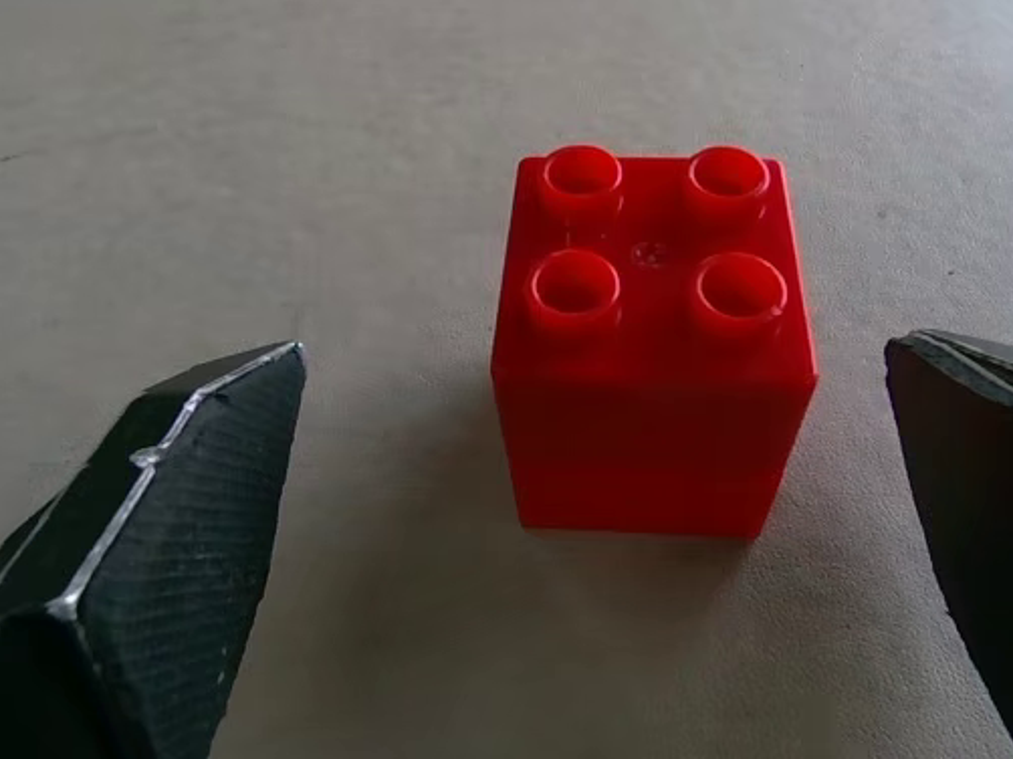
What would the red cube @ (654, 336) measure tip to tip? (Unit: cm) 4.6
